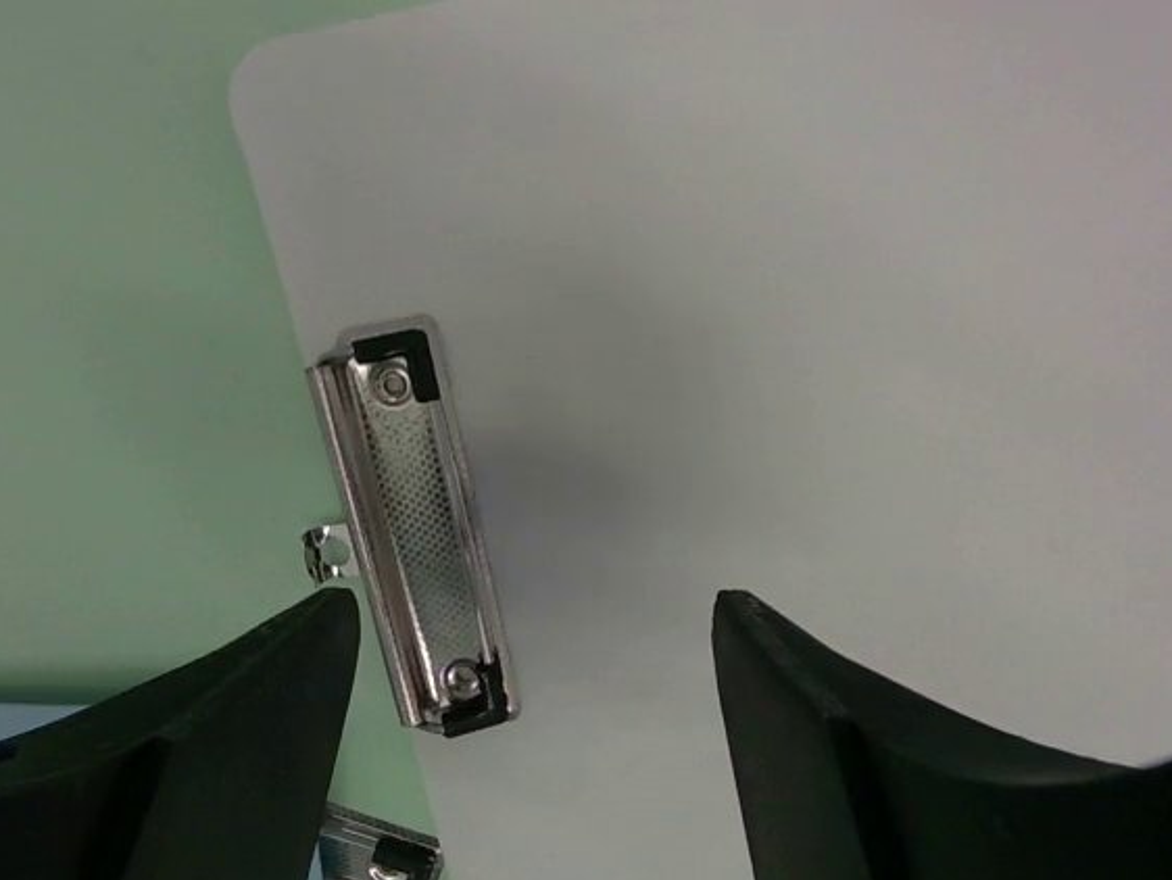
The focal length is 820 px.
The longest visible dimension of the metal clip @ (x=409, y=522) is 97mm.
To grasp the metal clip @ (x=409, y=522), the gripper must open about 30mm.
